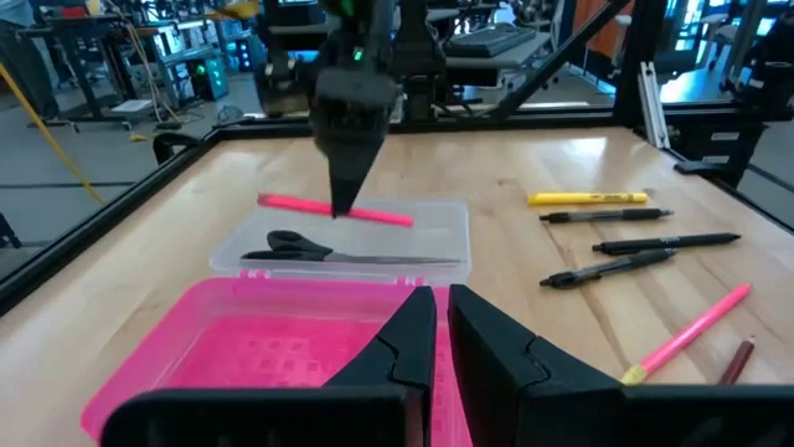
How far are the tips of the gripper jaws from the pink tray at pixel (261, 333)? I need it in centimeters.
23.3
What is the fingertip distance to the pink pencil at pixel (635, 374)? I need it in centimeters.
21.7
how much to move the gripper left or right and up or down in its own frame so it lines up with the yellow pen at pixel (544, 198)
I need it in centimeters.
15.5 right; 7.0 down
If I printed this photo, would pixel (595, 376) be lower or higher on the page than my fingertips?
lower
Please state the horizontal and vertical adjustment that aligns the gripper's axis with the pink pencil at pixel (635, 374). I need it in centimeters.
14.1 right; 12.1 down
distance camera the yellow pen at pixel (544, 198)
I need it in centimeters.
46.3
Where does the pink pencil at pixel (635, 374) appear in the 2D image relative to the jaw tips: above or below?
below
